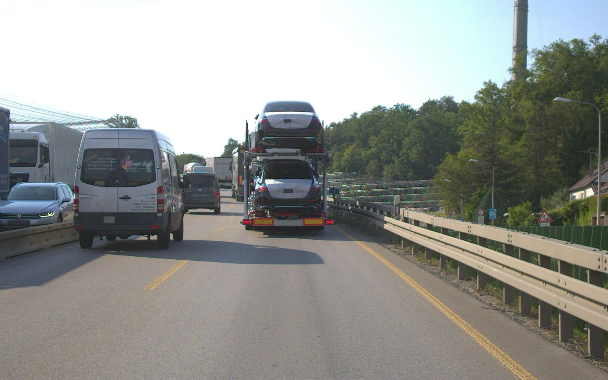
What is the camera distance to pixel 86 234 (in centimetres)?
2315

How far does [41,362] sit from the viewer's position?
9142 mm

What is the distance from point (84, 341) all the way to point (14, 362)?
1144 millimetres

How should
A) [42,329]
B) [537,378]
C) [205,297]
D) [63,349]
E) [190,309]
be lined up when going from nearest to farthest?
[537,378]
[63,349]
[42,329]
[190,309]
[205,297]

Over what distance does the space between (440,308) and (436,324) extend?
5.07 ft

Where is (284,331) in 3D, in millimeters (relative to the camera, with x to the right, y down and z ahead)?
(-170, 1438, 10801)

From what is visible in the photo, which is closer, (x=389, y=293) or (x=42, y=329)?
(x=42, y=329)

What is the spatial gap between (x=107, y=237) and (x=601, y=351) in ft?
52.3

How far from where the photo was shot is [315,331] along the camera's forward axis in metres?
10.8

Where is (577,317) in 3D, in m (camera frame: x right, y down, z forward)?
(2.61, 1.23, 10.25)

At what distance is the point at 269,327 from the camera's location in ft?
36.4

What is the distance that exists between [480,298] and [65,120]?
35.1 m

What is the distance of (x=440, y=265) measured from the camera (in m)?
19.9

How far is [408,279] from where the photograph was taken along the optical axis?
16.7m

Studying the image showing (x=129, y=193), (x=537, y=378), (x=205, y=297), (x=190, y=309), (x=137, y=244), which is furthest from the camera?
(x=137, y=244)

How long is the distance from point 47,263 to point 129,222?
3458 mm

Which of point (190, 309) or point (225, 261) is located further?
point (225, 261)

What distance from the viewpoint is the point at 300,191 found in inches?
1152

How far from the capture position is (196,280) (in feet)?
53.8

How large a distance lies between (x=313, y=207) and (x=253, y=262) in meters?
9.62

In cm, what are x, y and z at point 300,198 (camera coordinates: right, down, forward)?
(-4, 32, 2906)

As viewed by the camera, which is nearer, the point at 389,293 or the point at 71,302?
the point at 71,302

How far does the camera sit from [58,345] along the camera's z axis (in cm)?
1003
